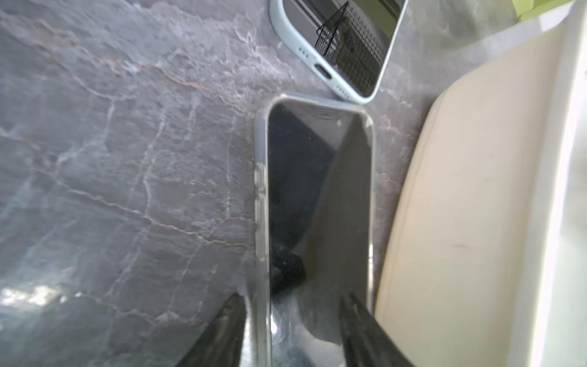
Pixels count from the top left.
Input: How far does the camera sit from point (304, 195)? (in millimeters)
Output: Point (304, 195) appears at a camera distance of 102 millimeters.
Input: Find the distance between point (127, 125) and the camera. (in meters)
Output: The distance from the camera to point (127, 125) is 0.072 meters.
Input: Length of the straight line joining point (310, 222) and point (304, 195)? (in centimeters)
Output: Measured in 3D, the distance from point (310, 222) to point (304, 195) is 1.3 centimeters.
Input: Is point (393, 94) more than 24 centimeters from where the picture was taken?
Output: No.
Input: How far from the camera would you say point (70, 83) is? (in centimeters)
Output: In camera coordinates, point (70, 83) has a depth of 6.5 centimeters.
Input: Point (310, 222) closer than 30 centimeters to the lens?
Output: Yes.
